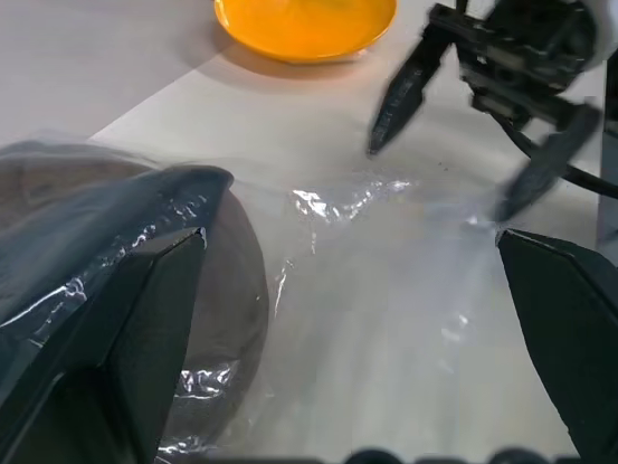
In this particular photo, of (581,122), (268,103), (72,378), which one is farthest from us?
(268,103)

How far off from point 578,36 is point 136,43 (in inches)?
16.14

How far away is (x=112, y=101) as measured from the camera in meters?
0.376

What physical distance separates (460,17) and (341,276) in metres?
0.158

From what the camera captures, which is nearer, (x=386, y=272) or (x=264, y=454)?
(x=264, y=454)

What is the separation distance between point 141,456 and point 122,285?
2.7cm

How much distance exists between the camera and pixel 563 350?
7.7cm

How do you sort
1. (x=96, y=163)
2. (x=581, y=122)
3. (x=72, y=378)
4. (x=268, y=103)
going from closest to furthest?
(x=72, y=378), (x=581, y=122), (x=96, y=163), (x=268, y=103)

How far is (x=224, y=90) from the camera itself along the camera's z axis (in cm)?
40.3

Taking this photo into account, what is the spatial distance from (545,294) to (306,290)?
0.188 meters

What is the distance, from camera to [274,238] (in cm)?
28.5

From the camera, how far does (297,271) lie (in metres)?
0.271

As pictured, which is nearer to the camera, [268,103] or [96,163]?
[96,163]

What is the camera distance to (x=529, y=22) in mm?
194

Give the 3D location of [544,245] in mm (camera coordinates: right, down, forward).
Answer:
(46, 3, 84)

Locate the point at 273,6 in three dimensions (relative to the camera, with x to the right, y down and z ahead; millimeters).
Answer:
(-39, -245, 466)

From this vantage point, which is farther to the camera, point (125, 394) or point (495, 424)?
point (495, 424)

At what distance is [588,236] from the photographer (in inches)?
11.91

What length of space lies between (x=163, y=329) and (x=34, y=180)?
227 mm

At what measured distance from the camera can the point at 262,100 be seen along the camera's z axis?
1.301 ft

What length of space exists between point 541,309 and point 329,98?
0.351 metres

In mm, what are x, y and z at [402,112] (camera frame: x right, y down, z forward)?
(50, -65, 234)

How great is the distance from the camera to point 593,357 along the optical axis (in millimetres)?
69
